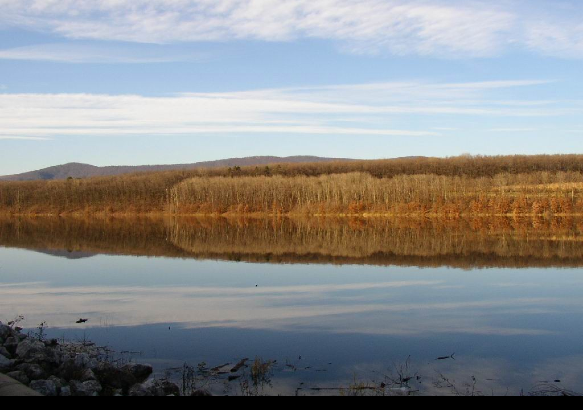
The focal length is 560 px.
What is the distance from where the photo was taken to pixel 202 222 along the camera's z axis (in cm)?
5647

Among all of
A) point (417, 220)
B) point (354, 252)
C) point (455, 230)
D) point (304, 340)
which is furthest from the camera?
point (417, 220)

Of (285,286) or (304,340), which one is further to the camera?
(285,286)

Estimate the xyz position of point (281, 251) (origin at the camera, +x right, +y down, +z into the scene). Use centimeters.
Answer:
(-52, 231, 2811)

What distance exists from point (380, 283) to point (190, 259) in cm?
1048

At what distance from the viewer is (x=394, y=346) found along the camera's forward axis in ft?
33.9

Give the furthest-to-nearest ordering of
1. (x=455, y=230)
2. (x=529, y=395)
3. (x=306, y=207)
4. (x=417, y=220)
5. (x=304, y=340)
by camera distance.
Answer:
(x=306, y=207)
(x=417, y=220)
(x=455, y=230)
(x=304, y=340)
(x=529, y=395)

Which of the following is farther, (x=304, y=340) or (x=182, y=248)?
(x=182, y=248)

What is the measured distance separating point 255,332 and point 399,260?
13.3 metres

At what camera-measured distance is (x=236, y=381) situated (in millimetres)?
8430

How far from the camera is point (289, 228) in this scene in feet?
147

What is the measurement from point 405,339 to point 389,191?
2034 inches

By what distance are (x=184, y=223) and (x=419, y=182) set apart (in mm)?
25433

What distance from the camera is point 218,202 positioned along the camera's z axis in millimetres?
72938

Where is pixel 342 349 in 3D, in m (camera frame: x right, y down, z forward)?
(0.92, 2.62, 10.19)

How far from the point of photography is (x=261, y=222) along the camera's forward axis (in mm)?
54781

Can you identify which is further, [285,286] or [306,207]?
[306,207]

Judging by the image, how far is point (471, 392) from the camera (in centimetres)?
780

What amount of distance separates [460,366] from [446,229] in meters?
32.2

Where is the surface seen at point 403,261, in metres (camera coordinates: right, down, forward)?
(4.63, 2.35, 23.25)

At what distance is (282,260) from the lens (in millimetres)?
24578

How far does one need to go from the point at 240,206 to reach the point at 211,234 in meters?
29.7

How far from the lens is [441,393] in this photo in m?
7.72
